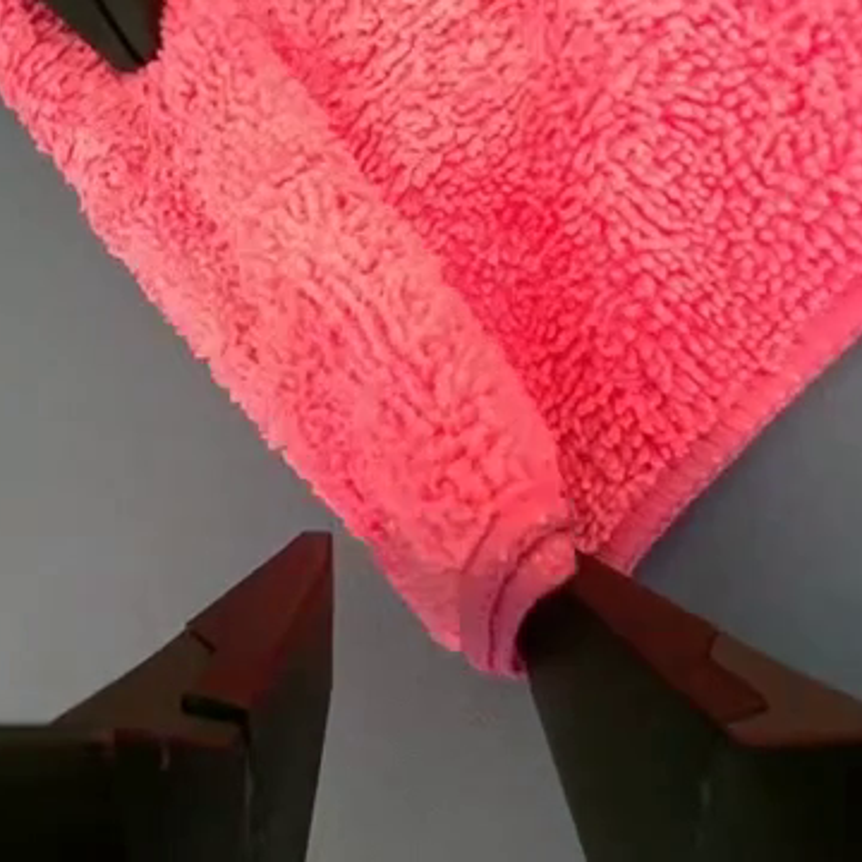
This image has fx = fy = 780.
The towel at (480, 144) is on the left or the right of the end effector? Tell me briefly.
To center on the towel at (480, 144), the arm must translate right.
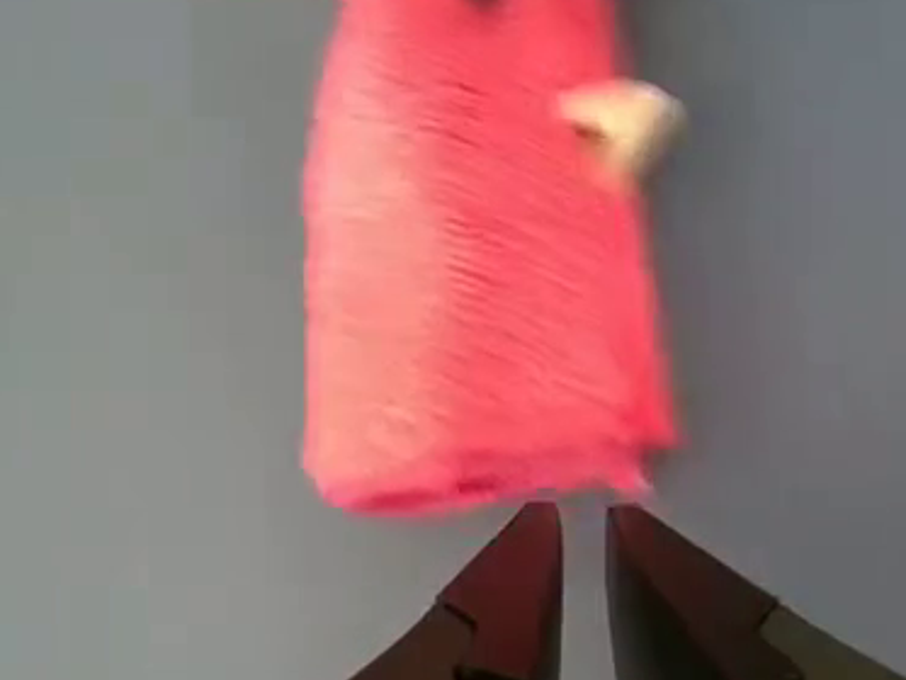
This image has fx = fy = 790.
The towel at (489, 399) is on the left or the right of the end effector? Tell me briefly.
To center on the towel at (489, 399), the arm must translate left.
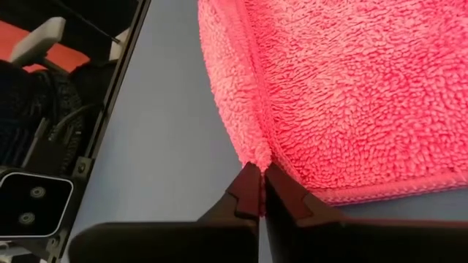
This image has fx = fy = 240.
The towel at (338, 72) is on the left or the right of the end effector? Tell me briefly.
To center on the towel at (338, 72), the arm must translate right.
